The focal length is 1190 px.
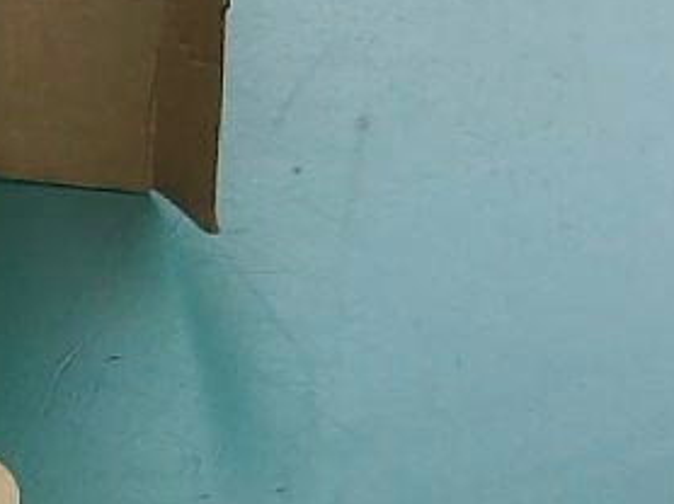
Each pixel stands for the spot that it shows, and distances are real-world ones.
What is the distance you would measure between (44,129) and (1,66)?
2.5cm

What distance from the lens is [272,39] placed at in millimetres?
487

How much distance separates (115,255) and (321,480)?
112 millimetres

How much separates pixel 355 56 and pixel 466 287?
13.6 centimetres

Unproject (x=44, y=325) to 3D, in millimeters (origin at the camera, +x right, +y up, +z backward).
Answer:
(-89, -23, -360)

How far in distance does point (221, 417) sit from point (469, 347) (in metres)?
0.078

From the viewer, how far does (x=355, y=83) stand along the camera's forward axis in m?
0.465

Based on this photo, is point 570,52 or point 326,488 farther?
point 570,52

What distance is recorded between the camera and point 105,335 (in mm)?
359

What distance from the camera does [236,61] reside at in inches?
18.68

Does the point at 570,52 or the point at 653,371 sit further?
the point at 570,52

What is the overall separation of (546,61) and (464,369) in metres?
0.173

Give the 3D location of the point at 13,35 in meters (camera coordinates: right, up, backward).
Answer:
(-0.108, 0.073, -0.396)

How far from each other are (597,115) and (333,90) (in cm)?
9.8

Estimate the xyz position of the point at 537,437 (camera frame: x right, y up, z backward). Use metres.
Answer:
(0.055, -0.052, -0.337)

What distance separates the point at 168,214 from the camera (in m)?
0.403

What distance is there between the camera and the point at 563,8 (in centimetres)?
51.1

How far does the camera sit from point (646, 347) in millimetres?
365

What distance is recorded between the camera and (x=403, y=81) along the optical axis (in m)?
0.468

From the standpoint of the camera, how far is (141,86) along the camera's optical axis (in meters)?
0.402
